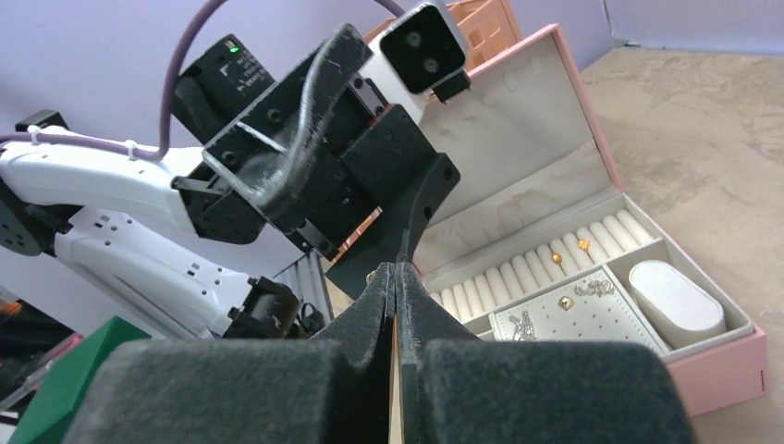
(1) In the camera's frame, with x right, y down, z forward, what is the (x, y, z) position of the tiny gold stud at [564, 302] in centimetres?
Solution: [14.0, 6.3, 33.9]
